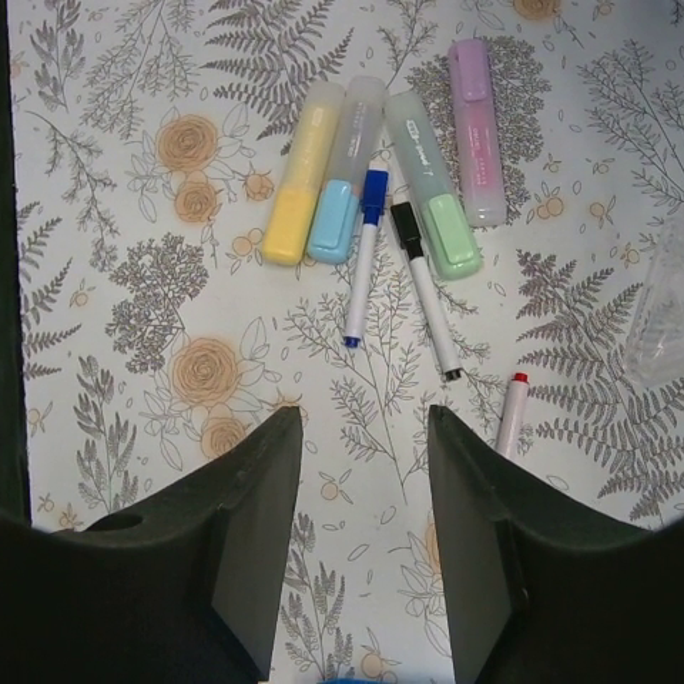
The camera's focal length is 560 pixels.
If you average the pixel positions of the orange-capped highlighter seen at 315,131 and the pink highlighter seen at 470,77, is the result to the left or right of the orange-capped highlighter seen at 315,131? -> Right.
To drag the orange-capped highlighter seen at 315,131 away from the green highlighter seen at 451,241, should I pull it rightward in the picture? -> No.
If you pan a magnifier upward starting at the photo's bottom edge, which of the green highlighter seen at 451,241 or the orange-capped highlighter seen at 315,131 does it pass over first? -> The green highlighter.
Which gripper side, right or left, should face the green highlighter seen at 451,241 for a sideways push, as the camera sees it? -> Right.
